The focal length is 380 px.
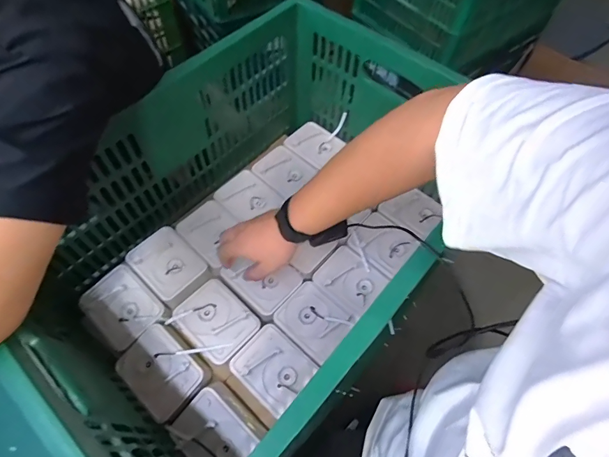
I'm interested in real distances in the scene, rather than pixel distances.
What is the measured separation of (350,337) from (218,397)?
290 mm

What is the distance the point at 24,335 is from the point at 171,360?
210mm

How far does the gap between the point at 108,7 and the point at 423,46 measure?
1.04 metres

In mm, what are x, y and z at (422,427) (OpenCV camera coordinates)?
(135, 229, 431)

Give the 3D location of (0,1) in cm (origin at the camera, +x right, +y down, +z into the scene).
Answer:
(-30.6, -22.8, 37.7)

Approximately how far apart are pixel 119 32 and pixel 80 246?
0.35m

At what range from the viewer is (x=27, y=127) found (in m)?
0.36

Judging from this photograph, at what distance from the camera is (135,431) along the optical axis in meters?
0.46

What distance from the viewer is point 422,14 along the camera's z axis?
1.14m

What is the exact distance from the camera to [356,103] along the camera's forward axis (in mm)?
740

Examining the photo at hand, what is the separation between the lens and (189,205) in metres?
0.76

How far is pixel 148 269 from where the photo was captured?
0.66 meters

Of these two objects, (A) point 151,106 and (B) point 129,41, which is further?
(A) point 151,106

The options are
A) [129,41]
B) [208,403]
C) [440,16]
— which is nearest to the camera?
[129,41]

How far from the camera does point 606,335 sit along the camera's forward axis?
0.22 metres

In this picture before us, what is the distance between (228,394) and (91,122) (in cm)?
42.2

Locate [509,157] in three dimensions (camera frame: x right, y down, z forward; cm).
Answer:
(15.3, -5.3, 28.1)

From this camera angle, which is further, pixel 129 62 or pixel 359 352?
pixel 129 62

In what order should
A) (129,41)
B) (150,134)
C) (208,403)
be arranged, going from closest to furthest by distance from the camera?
(129,41), (208,403), (150,134)

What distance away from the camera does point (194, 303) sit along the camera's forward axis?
0.63 m

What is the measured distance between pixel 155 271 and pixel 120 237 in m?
0.09

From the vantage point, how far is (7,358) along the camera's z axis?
34.9 centimetres
